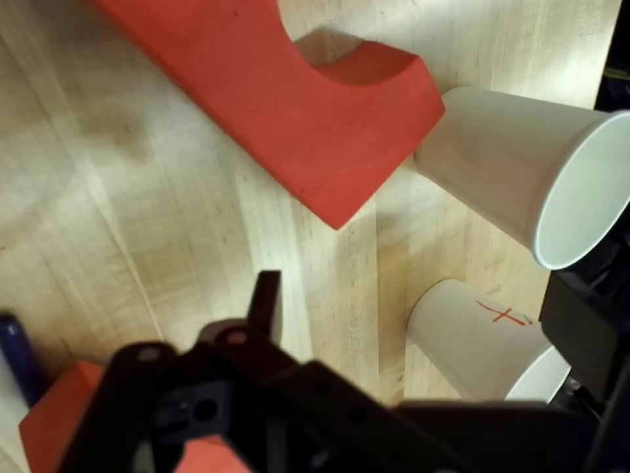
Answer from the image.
Input: How much farther off is the surface at [447, 374] than the surface at [611, 213], in centimeters?
Output: Roughly 8.6 cm.
Input: Ranking the surface at [401, 410] and the worktop at [123, 262] by distance from the camera, which comes out farther?
Output: The worktop at [123, 262].
Input: I'm trying to figure out if the surface at [552, 136] or the surface at [623, 200] is closer to the camera. Which?
Output: The surface at [552, 136].
